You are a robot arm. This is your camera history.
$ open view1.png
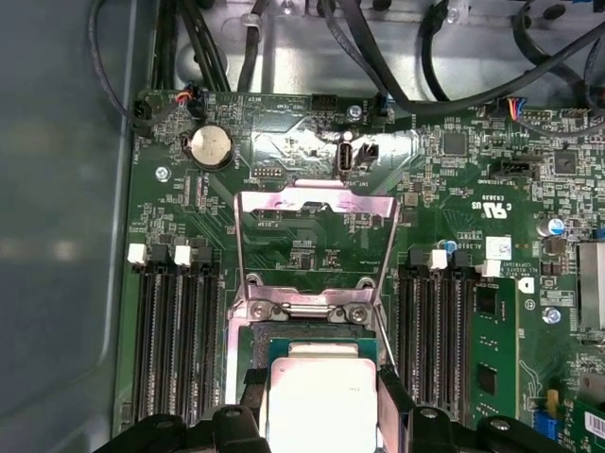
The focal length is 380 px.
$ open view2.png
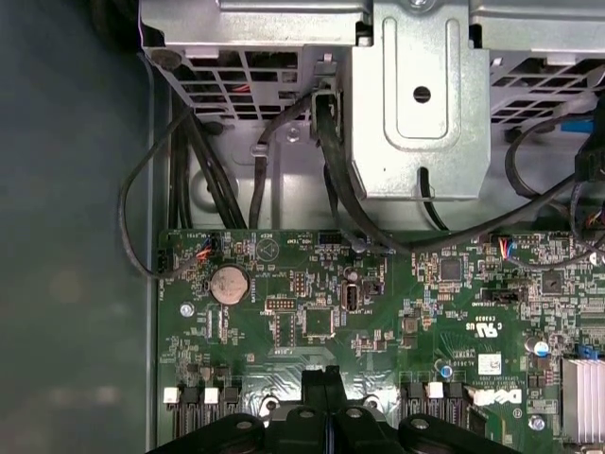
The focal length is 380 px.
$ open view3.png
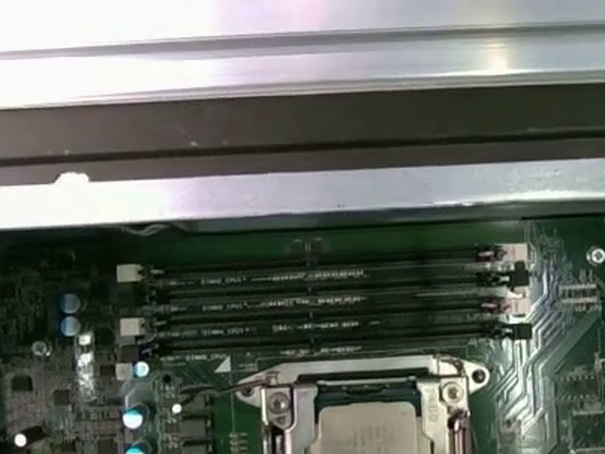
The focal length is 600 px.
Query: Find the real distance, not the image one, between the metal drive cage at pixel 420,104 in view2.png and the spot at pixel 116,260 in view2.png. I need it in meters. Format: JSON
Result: {"result_m": 0.140}
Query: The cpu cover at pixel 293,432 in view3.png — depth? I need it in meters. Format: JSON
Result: {"result_m": 0.228}
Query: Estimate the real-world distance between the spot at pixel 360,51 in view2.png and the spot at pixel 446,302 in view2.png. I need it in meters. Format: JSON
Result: {"result_m": 0.144}
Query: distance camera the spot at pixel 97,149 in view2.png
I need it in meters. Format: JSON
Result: {"result_m": 0.148}
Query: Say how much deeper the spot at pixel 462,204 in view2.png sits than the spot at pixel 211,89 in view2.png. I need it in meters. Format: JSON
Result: {"result_m": 0.054}
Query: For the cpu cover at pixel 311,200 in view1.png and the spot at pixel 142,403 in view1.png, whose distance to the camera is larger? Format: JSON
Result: {"result": "spot at pixel 142,403 in view1.png"}
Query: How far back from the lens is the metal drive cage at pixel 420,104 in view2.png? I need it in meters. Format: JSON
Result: {"result_m": 0.128}
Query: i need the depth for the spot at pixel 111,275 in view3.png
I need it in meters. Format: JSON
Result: {"result_m": 0.239}
